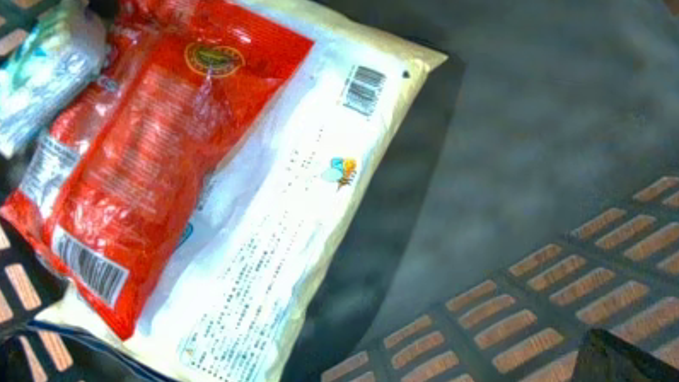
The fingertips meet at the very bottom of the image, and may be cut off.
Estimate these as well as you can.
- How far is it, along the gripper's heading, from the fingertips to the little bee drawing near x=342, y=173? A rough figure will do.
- 16 centimeters
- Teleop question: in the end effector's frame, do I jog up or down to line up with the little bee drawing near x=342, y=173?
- down
